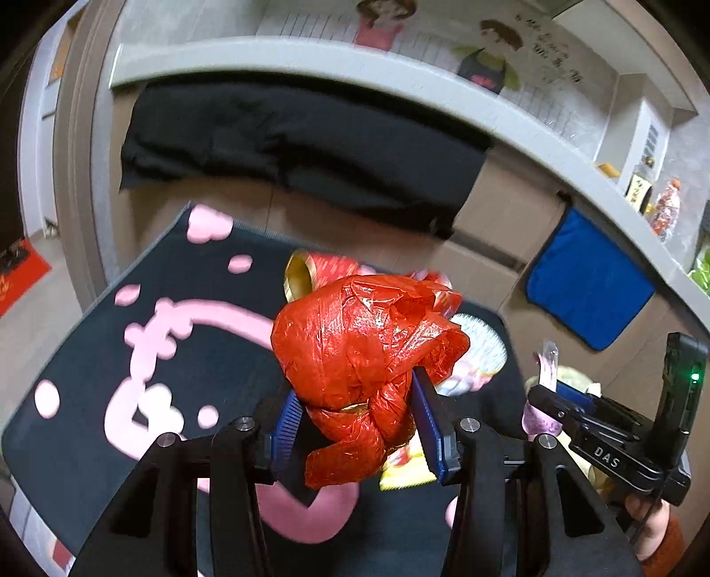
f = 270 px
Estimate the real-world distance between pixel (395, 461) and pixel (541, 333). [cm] 43.1cm
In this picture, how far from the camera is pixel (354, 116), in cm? 30.9cm
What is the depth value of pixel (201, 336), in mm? 265mm
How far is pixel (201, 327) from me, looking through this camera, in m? 0.273m
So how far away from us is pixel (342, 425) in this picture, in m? 0.103m
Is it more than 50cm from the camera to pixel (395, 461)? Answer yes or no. No
